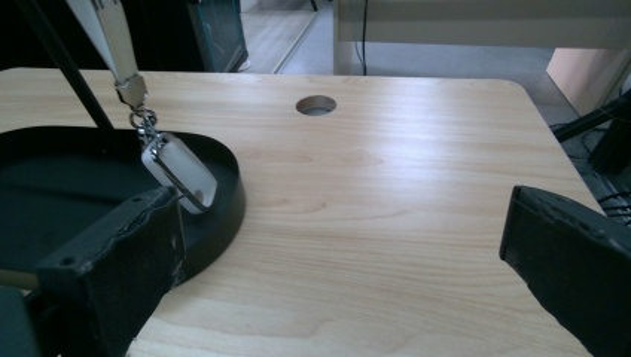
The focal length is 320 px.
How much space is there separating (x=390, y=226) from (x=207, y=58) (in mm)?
1558

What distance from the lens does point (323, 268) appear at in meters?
0.224

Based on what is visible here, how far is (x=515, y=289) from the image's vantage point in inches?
8.03

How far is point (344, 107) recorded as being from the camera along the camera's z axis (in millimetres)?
385

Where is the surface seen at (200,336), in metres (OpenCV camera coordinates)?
(-0.069, 0.095, 0.193)

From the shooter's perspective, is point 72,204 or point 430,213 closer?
point 430,213

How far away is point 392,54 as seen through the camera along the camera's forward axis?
2.083 m

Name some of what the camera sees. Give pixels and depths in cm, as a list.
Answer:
- fob [179, 171]: 22.8 cm

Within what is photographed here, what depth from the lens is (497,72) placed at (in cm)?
183.4

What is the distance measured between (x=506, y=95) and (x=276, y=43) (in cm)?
217.7

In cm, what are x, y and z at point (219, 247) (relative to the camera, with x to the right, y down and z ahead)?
(-6.8, 5.0, 23.2)

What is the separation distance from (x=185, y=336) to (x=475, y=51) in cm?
235.5

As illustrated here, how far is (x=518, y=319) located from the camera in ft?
0.625

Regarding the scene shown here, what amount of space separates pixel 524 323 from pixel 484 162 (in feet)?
0.494

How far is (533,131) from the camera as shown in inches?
12.89

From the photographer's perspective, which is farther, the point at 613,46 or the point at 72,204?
the point at 613,46

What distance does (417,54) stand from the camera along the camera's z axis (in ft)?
6.774

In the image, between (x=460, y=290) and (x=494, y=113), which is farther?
(x=494, y=113)
